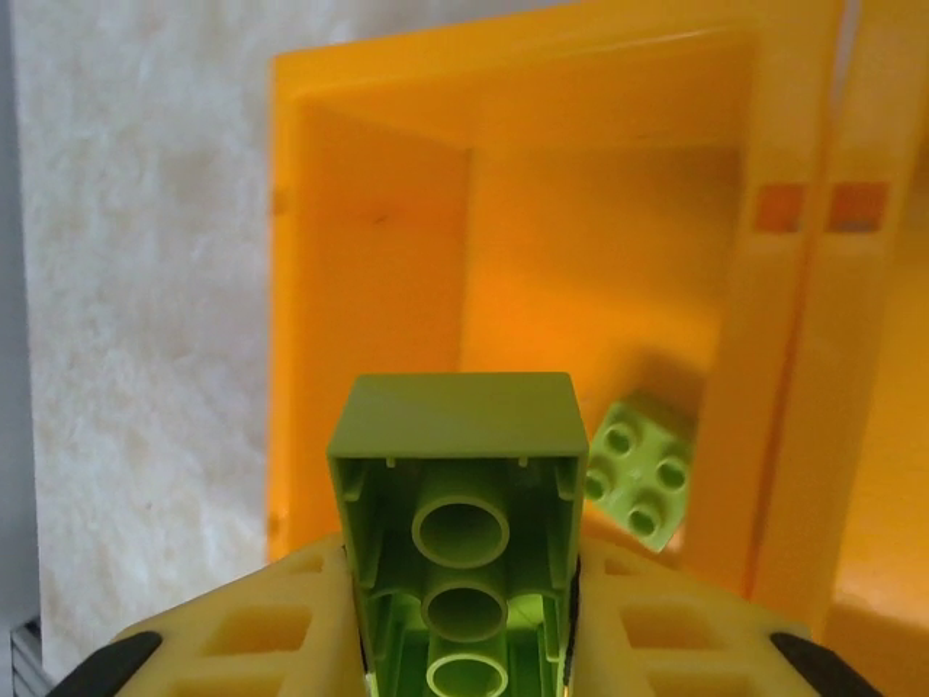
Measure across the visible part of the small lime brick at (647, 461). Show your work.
Actual size ≈ 3.5 cm
Edges: (615, 519), (675, 411)
Apparent size = sqrt((675 - 615)^2 + (519 - 411)^2) = 124 px
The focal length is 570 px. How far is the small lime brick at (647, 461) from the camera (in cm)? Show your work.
Distance from the camera = focal length * actual size / apparent size = 570 * 3.5 / 124 = 16.1 cm
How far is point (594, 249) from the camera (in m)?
0.177
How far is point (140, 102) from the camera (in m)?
0.316
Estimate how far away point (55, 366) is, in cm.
42.1
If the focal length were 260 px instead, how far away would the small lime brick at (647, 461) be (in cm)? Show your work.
Distance from the camera = focal length * actual size / apparent size = 260 * 3.5 / 124 = 7.3 cm
